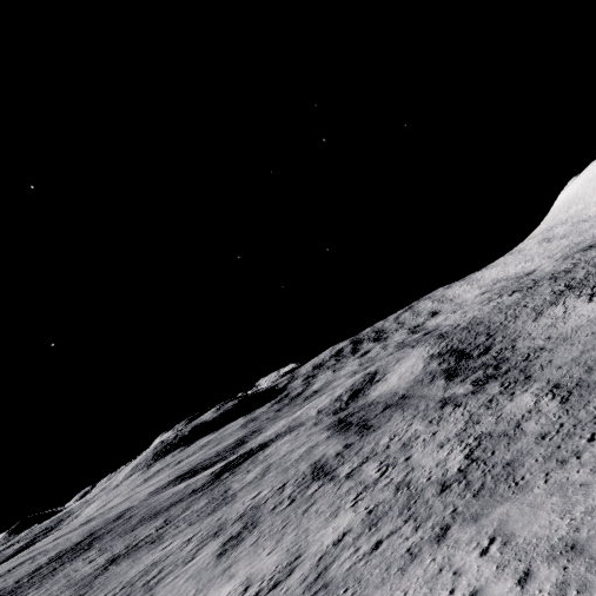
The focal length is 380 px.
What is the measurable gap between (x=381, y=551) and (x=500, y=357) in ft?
104

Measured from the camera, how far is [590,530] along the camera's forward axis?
290 inches

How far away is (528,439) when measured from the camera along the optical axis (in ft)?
50.2

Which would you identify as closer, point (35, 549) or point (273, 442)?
point (273, 442)

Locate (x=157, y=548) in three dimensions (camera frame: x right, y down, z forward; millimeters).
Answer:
(-11522, 20892, 33644)

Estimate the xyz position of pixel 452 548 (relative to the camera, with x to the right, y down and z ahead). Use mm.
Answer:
(4154, 6622, 9987)

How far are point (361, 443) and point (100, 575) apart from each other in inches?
978

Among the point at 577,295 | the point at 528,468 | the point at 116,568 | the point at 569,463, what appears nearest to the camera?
the point at 569,463

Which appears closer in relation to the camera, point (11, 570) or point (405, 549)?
point (405, 549)

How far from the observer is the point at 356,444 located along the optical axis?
3212 cm

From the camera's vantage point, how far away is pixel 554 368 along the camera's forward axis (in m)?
24.5

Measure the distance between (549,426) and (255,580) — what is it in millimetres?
13973

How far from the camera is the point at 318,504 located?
22.4 metres

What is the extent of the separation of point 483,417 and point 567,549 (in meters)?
15.9

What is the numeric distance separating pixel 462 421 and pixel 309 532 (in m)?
11.4

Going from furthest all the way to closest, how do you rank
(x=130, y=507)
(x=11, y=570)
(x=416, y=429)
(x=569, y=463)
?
1. (x=130, y=507)
2. (x=11, y=570)
3. (x=416, y=429)
4. (x=569, y=463)

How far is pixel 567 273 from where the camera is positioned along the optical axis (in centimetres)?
5994

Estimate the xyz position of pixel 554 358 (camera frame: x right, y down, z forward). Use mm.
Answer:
(19227, 4552, 26875)

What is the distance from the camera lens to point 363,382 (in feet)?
228

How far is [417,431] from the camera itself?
26366mm

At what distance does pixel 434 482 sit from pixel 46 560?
5892 cm

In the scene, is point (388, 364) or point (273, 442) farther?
point (388, 364)

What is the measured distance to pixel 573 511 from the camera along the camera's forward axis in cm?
842
